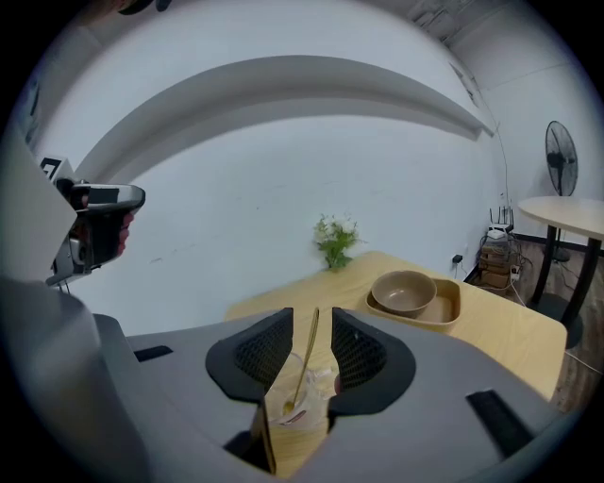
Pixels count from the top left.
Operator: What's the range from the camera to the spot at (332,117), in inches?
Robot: About 18.2 inches
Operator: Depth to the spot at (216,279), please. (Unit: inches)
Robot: About 18.5 inches
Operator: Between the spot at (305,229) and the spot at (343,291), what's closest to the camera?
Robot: The spot at (343,291)
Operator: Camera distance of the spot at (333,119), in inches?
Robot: About 18.3 inches
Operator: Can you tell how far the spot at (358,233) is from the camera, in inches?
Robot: About 21.7 inches
